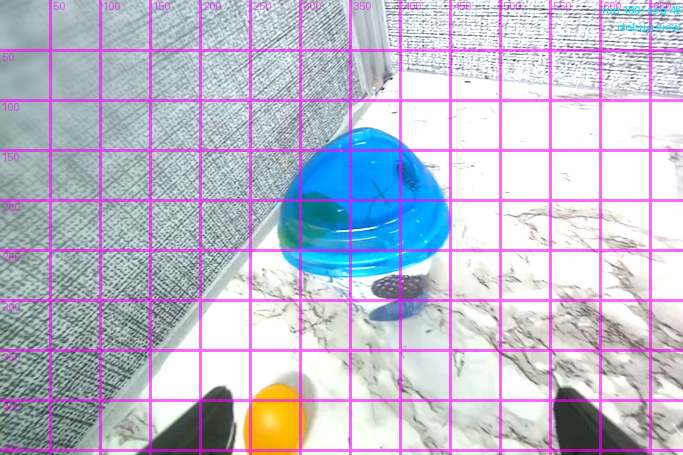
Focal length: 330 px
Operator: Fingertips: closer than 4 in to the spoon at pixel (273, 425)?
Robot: no
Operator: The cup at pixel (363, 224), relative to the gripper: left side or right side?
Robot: left
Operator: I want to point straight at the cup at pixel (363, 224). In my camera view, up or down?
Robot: up
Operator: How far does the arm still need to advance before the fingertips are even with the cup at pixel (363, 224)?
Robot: roughly 3.2 in
